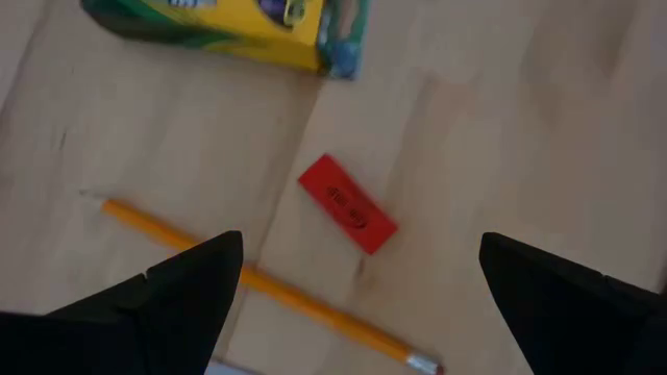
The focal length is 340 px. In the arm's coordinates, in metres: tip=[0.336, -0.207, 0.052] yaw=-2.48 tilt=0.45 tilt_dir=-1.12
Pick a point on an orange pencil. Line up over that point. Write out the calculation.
Orange pencil: at (261, 283)
Going straight down, the gripper lands at: (348, 240)
Offset right in the image ≈ -0.040 m
Offset up in the image ≈ -0.019 m
Image right, in the arm's axes = (cos(yaw), sin(yaw)) = (cos(-2.48), sin(-2.48)) = (-0.789, -0.614)
Image up, in the arm's axes = (-sin(yaw), cos(yaw)) = (0.614, -0.789)
Move = offset right × image right + offset up × image up = -0.040 × (-0.789, -0.614) + (-0.019) × (0.614, -0.789) = (0.020, 0.040) m
New position = tip + move = (0.336, -0.207) + (0.020, 0.040) = (0.356, -0.167) m
Distance to move = √(0.020² + 0.040²) = 0.045 m
Lined up before the move (within 0.02 m)? 0.045 ≥ 0.02, so no
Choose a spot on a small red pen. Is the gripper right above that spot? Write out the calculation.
Small red pen: at (347, 218)
Going straight down, the gripper lands at: (348, 240)
Offset right in the image ≈ 0.000 m
Offset up in the image ≈ 0.010 m
Image right, in the arm's axes = (cos(yaw), sin(yaw)) = (cos(-2.48), sin(-2.48)) = (-0.789, -0.614)
Image up, in the arm's axes = (-sin(yaw), cos(yaw)) = (0.614, -0.789)
Move = offset right × image right + offset up × image up = 0.000 × (-0.789, -0.614) + 0.010 × (0.614, -0.789) = (0.006, -0.008) m
New position = tip + move = (0.336, -0.207) + (0.006, -0.008) = (0.342, -0.215) m
Distance to move = √(0.006² + (-0.008)²) = 0.010 m
Lined up (within 0.02 m)? 0.010 < 0.02, so yes
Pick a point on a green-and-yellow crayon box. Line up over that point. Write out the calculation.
Green-and-yellow crayon box: at (225, 24)
Going straight down, the gripper lands at: (348, 240)
Offset right in the image ≈ -0.052 m
Offset up in the image ≈ 0.089 m
Image right, in the arm's axes = (cos(yaw), sin(yaw)) = (cos(-2.48), sin(-2.48)) = (-0.789, -0.614)
Image up, in the arm's axes = (-sin(yaw), cos(yaw)) = (0.614, -0.789)
Move = offset right × image right + offset up × image up = -0.052 × (-0.789, -0.614) + 0.089 × (0.614, -0.789) = (0.096, -0.038) m
New position = tip + move = (0.336, -0.207) + (0.096, -0.038) = (0.432, -0.245) m
Distance to move = √(0.096² + (-0.038)²) = 0.103 m
Lined up before the move (within 0.02 m)? 0.103 ≥ 0.02, so no
